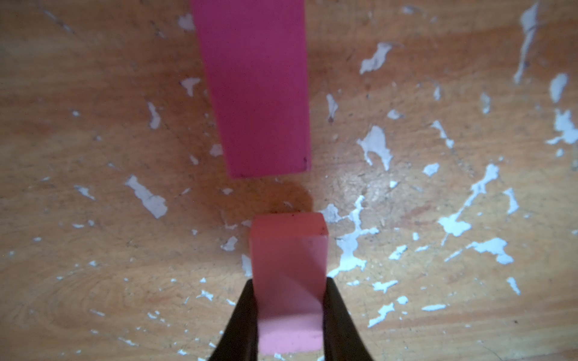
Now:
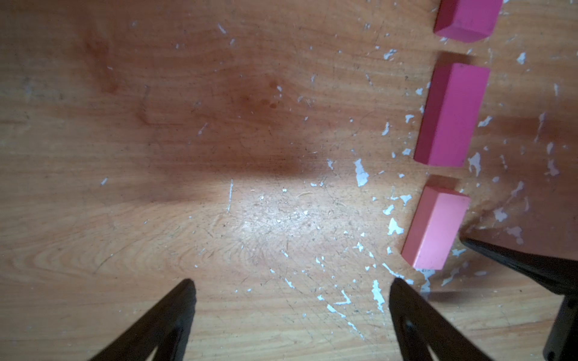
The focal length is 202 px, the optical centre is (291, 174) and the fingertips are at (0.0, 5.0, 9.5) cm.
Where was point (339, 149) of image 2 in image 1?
[84, 167]
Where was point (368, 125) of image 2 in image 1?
[114, 115]
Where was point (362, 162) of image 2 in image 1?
[141, 180]
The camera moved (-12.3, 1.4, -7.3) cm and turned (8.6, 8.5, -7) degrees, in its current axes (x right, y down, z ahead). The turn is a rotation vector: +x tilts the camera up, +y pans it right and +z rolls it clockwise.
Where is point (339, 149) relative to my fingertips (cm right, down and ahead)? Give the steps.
Match in image 1: (84, 167)
Lens distortion: small
Corrected for the turn = (84, 167) rotated by (-8.6, -8.5, 7) degrees = (13, 167)
Shift in x = 13 − 339 = -326 px
Pixels from centre = 13 − 291 = -278 px
Depth = (focal length × move right − pixels from centre × move ahead) ÷ shift = (202 × (-12.3) − (-278) × (-7.3)) ÷ (-326) = (-2484.6 − 2029.4) ÷ (-326) = -4514 ÷ (-326) = 13.8 cm
Right of the camera = (x − centre x) × depth ÷ focal length = (339 − 291) × 13.8 ÷ 202 = 3.3 cm
Down from the camera = (y − centre y) × depth ÷ focal length = (149 − 174) × 13.8 ÷ 202 = -1.7 cm
Offset = (right, down, depth) − fingertips = (3.3, -1.7, 13.8) − (0.0, 5.0, 9.5) = (3.3, -6.7, 4.3) cm
If I closed now, would that point be between the fingertips? no
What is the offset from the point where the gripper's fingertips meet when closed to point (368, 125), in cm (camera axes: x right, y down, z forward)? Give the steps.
Match in image 1: (114, 115)
Lens distortion: small
Corrected for the turn = (114, 115) rotated by (-8.6, -8.5, 7) degrees = (71, 115)
Shift in x = 71 − 368 = -297 px
Pixels from centre = 71 − 291 = -220 px
Depth = (focal length × move right − pixels from centre × move ahead) ÷ shift = (202 × (-12.3) − (-220) × (-7.3)) ÷ (-297) = (-2484.6 − 1606) ÷ (-297) = -4090.6 ÷ (-297) = 13.8 cm
Right of the camera ≈ 5.2 cm
Down from the camera ≈ -3.1 cm
Offset = (right, down, depth) − fingertips = (5.2, -3.1, 13.8) − (0.0, 5.0, 9.5) = (5.2, -8.1, 4.3) cm
If I closed now, would that point be between the fingertips? no
